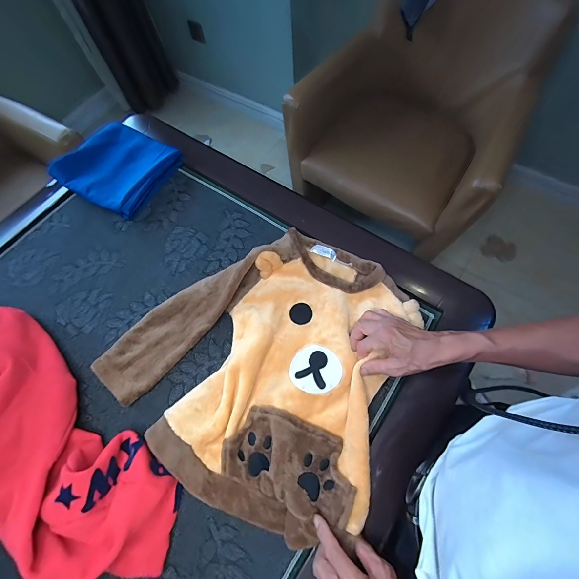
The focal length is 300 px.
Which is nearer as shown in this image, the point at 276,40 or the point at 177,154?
the point at 177,154

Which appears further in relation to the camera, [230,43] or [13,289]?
[230,43]

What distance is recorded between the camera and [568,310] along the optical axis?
120.0 cm

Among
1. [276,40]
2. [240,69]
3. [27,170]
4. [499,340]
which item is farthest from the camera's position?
[240,69]

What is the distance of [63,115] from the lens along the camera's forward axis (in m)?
1.529

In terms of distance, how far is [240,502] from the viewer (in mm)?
419

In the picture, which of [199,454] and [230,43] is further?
[230,43]

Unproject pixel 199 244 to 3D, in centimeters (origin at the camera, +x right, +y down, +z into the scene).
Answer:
(-18.1, -9.0, 60.2)

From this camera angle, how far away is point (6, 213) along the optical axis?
3.533 feet

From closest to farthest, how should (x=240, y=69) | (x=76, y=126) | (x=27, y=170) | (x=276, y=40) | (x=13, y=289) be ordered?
1. (x=13, y=289)
2. (x=27, y=170)
3. (x=276, y=40)
4. (x=240, y=69)
5. (x=76, y=126)

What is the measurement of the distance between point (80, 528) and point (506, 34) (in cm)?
128.4

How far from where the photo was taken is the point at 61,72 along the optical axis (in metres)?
1.390

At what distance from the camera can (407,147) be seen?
1.251 metres

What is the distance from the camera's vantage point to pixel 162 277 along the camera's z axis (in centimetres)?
57.4

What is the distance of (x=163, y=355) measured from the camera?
511 millimetres

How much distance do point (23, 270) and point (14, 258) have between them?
37 millimetres

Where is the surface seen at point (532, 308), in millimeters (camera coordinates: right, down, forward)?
(1016, 79, 1255)

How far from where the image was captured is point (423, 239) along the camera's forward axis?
1060 mm

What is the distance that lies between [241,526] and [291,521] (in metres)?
0.081

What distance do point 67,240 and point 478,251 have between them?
151.1 cm

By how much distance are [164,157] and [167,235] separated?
0.164 meters

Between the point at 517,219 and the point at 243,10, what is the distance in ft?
4.553

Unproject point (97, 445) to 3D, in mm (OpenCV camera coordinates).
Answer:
(-288, 234, 451)
